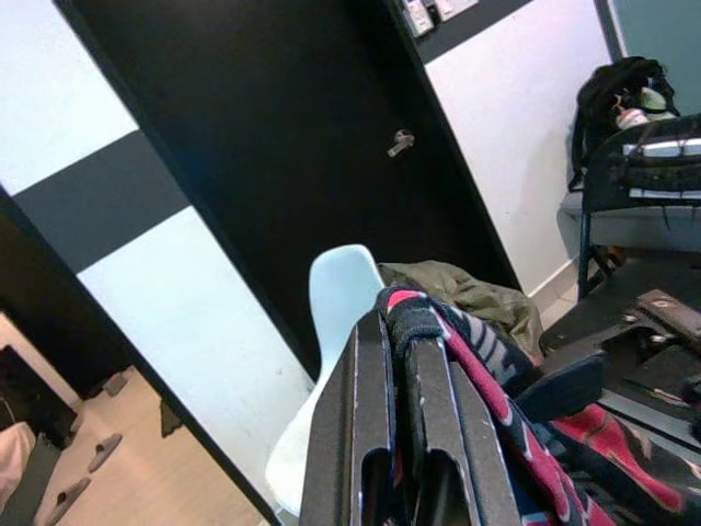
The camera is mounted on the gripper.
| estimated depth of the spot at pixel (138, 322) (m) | 1.112 |
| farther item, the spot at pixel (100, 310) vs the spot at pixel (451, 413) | spot at pixel (100, 310) |
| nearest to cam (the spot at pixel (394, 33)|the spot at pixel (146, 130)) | spot at pixel (146, 130) |
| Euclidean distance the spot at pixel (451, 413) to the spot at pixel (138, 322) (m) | 1.188 |
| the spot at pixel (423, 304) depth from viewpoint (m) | 0.098 |
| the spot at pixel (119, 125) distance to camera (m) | 0.980 |
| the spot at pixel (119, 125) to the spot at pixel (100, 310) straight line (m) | 0.437 |
